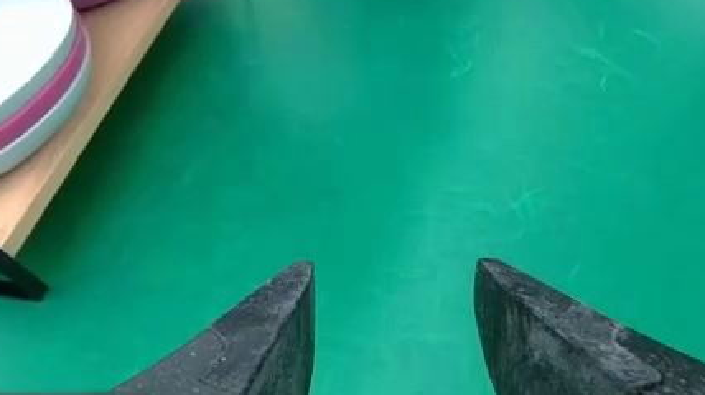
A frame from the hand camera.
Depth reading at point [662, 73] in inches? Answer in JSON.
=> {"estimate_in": 14.4}
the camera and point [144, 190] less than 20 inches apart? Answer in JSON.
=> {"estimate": true}
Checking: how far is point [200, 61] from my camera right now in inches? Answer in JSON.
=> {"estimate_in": 18.1}
